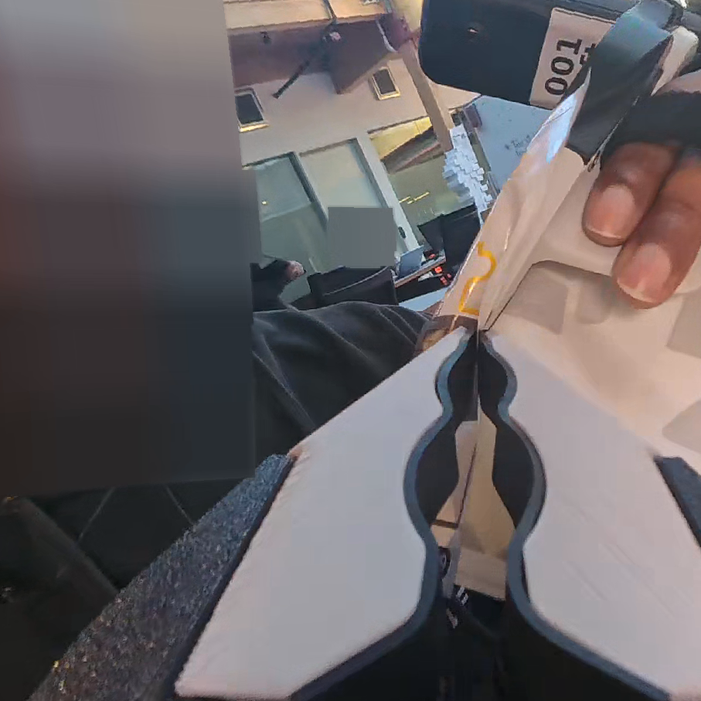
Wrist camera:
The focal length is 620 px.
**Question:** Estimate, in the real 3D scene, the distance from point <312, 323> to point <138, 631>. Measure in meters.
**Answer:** around 0.366 m

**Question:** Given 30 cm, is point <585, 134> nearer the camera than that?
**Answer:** yes

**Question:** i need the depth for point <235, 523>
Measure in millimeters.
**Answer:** around 87 mm

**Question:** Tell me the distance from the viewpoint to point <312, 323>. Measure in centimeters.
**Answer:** around 43.6 cm

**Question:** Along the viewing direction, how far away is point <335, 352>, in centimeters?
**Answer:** around 42.2 cm

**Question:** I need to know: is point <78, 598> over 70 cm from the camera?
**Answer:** no

